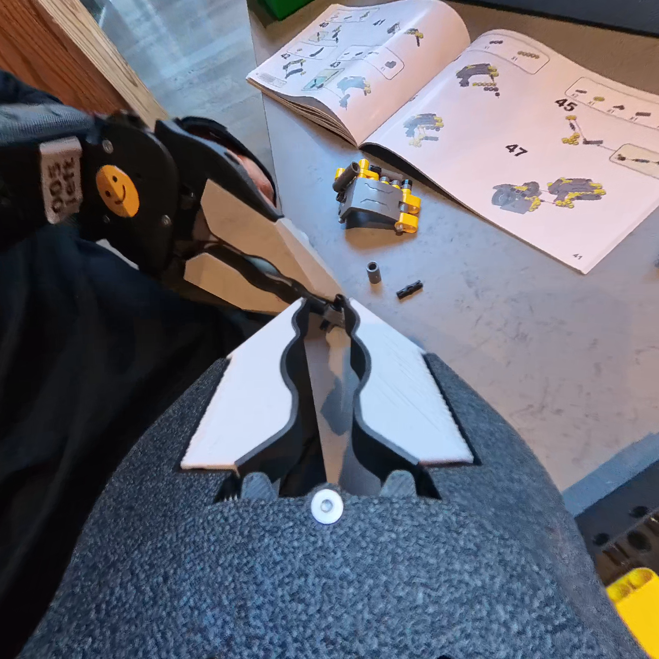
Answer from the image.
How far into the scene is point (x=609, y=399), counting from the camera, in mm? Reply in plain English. The distance from the camera to point (x=609, y=399) is 130 mm.
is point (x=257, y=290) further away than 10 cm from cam Yes.
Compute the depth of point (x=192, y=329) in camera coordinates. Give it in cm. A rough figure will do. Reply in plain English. From the viewpoint of this photo, point (x=192, y=329) is 23 cm away.
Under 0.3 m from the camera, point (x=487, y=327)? Yes.
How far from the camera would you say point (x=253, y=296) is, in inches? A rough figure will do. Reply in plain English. Relative to the camera, point (x=253, y=296) sits at a depth of 7 in.
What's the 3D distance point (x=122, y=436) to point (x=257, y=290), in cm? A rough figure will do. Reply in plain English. Measured point to point, point (x=122, y=436) and point (x=257, y=290) are 12 cm apart.
